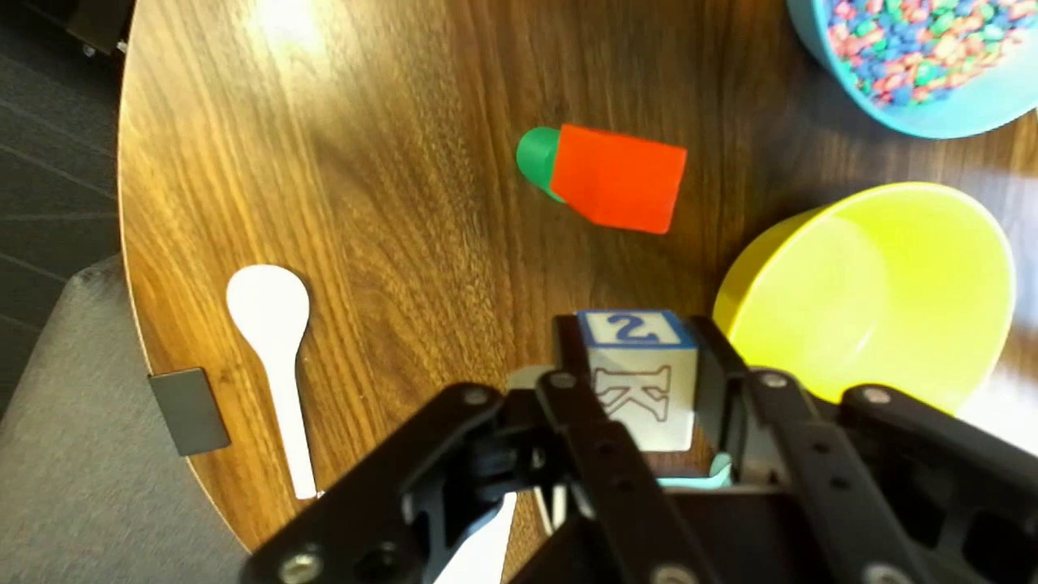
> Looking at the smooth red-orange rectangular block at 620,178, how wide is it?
3.1 cm
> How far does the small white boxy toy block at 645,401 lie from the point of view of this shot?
15.5 cm
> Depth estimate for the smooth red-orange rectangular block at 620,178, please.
20.2 cm
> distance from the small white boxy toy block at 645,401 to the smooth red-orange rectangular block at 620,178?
8.2 cm
